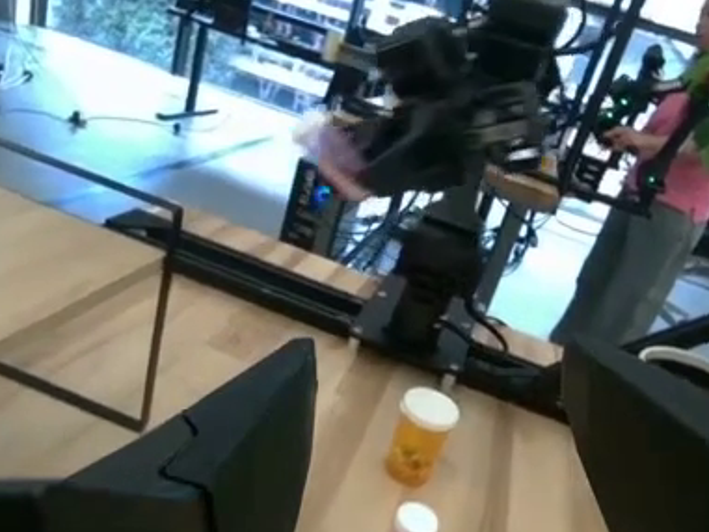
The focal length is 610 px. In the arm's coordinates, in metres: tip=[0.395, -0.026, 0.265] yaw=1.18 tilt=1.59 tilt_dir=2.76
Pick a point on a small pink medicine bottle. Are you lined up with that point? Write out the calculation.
Small pink medicine bottle: at (417, 523)
Where the gripper would land, going straight down: below the picture
Error right in the picture: about 0.075 m
Error up in the picture: about 0.193 m
Picture right, in the arm's axes = (cos(yaw), sin(yaw)) = (cos(1.18), sin(1.18)) = (0.381, 0.925)
Picture up, in the arm's axes = (-sin(yaw), cos(yaw)) = (-0.925, 0.381)
Move = error right * picture right + error up * picture up = 0.075 * (0.381, 0.925) + 0.193 * (-0.925, 0.381) = (-0.150, 0.143) m
New position = tip + move = (0.395, -0.026) + (-0.150, 0.143) = (0.245, 0.117) m
Distance to move = sqrt((-0.150)^2 + 0.143^2) = 0.207 m
Lined up (within 0.02 m)? 0.207 >= 0.02, so no
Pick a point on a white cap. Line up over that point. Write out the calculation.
White cap: at (428, 408)
Where the gripper would land, going straight down: below the picture
Error right in the picture: about 0.087 m
Error up in the picture: about 0.309 m
Picture right, in the arm's axes = (cos(yaw), sin(yaw)) = (cos(1.18), sin(1.18)) = (0.381, 0.925)
Picture up, in the arm's axes = (-sin(yaw), cos(yaw)) = (-0.925, 0.381)
Move = error right * picture right + error up * picture up = 0.087 * (0.381, 0.925) + 0.309 * (-0.925, 0.381) = (-0.253, 0.198) m
New position = tip + move = (0.395, -0.026) + (-0.253, 0.198) = (0.142, 0.172) m
Distance to move = sqrt((-0.253)^2 + 0.198^2) = 0.321 m
Lined up before moving (within 0.02 m)? 0.321 >= 0.02, so no
